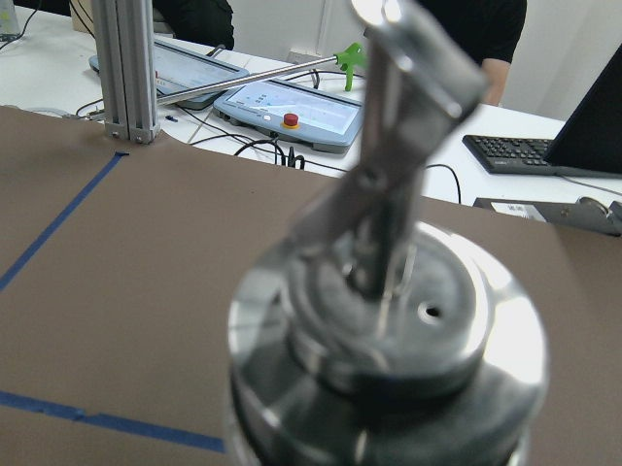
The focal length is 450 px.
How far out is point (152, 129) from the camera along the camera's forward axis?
61.1cm

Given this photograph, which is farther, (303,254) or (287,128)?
(287,128)

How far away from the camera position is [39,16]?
1.221 metres

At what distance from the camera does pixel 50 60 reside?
3.346ft

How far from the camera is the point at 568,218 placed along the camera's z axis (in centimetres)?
73.6

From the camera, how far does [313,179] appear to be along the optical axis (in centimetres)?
63.8

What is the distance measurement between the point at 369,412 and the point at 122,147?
22.49 inches

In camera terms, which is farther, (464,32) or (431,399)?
(464,32)

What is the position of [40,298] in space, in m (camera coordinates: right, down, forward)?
(-0.247, 0.061, 0.407)

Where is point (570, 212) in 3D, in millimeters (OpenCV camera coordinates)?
(434, -33, 755)

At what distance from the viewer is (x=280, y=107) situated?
37.79 inches

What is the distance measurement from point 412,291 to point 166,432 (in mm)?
269

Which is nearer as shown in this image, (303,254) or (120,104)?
(303,254)

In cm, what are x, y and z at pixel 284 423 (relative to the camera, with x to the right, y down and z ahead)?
(-0.8, 5.7, 13.3)

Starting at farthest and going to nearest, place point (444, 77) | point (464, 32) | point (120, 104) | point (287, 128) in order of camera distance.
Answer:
point (464, 32) → point (287, 128) → point (120, 104) → point (444, 77)

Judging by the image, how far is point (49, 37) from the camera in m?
1.119

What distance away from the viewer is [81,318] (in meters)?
0.398

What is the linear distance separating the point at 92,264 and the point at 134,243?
48 mm

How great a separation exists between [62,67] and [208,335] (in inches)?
34.95

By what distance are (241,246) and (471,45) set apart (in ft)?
4.053

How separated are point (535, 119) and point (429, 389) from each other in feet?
4.280

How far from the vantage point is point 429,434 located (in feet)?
0.426

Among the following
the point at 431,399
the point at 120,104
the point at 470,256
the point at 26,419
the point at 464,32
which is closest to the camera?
the point at 431,399
